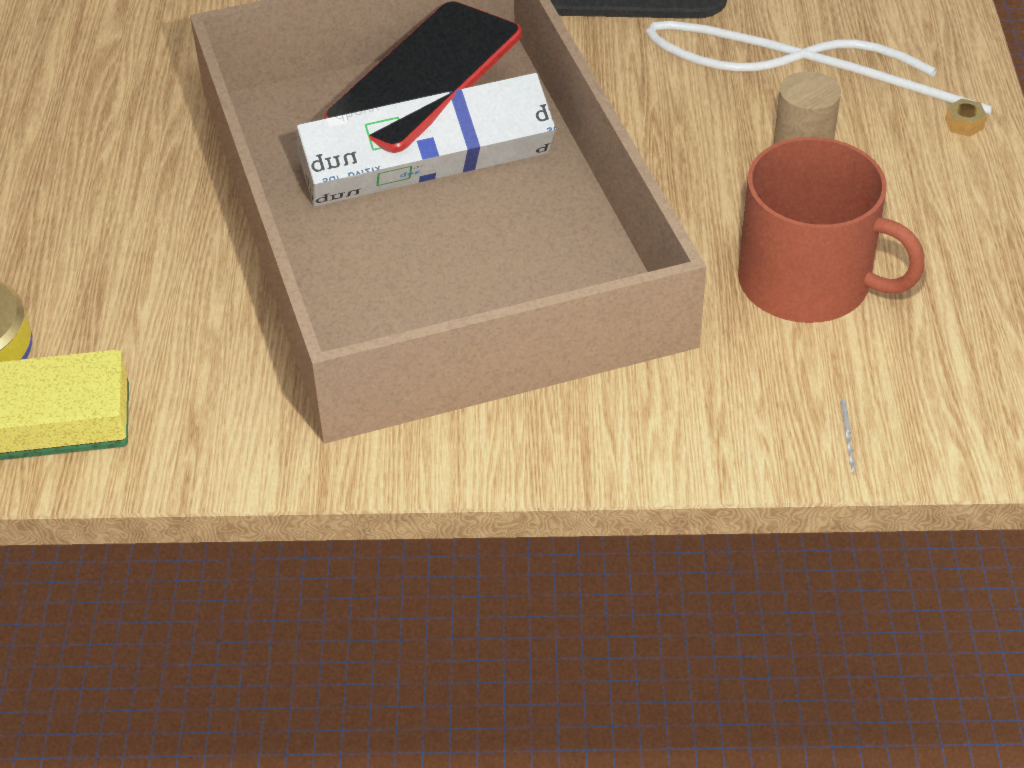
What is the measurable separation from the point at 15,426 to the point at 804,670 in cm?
118.1

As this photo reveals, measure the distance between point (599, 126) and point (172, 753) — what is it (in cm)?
104.0

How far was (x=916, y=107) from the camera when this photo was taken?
1.380 metres

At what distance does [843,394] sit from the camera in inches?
46.50

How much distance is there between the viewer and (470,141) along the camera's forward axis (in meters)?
1.299

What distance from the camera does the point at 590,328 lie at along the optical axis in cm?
116.3

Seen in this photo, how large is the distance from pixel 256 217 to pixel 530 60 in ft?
1.005

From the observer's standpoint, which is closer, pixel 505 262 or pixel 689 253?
pixel 689 253

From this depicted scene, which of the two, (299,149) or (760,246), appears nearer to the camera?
(760,246)

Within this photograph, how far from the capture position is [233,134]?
125.5 cm

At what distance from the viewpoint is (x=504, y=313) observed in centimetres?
113.1

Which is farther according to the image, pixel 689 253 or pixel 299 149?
pixel 299 149

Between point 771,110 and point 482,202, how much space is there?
0.799 feet

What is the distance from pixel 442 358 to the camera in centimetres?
113.9

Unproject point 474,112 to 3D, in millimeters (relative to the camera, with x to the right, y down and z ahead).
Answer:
(-27, -197, 1307)

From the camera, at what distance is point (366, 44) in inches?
55.60

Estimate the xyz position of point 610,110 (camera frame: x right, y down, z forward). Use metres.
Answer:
(0.069, -0.192, 1.266)

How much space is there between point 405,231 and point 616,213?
0.152 metres

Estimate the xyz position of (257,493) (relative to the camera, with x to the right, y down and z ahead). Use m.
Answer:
(-0.160, 0.069, 1.133)

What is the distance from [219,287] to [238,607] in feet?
3.139

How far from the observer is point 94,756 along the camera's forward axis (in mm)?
2014
